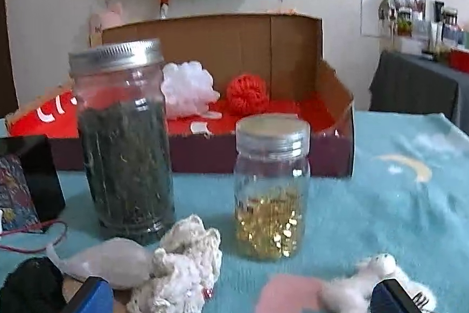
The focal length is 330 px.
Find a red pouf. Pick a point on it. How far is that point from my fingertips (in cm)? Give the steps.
Where the fingertips would meet: at (242, 281), depth ≈ 12.9 cm
Red pouf: at (247, 97), depth ≈ 43.8 cm
Forward = object depth - fingertip depth = 43.8 - 12.9 = 30.9 cm
Right of the fingertips ≈ 0.9 cm
Down from the fingertips ≈ -16.1 cm
Straight-line distance = √(forward² + right² + down²) = √(30.9² + 0.9² + (-16.1)²) = 34.9 cm
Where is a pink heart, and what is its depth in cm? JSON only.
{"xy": [283, 301], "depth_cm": 16.9}
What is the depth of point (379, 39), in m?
1.211
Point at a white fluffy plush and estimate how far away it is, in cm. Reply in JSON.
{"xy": [345, 298], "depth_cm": 15.3}
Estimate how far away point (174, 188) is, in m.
0.282
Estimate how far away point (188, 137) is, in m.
0.274
